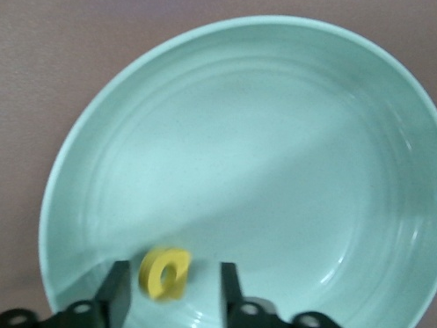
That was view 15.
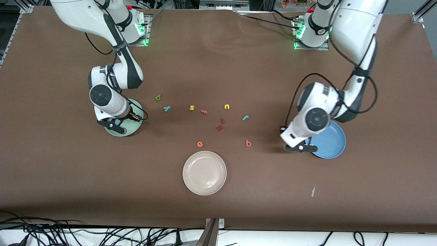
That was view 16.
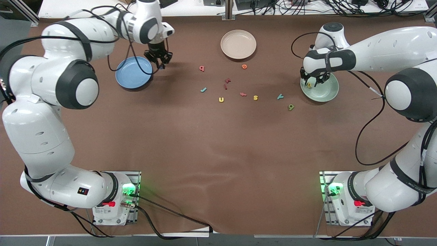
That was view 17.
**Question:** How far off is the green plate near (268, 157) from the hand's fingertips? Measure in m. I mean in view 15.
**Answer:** 0.075

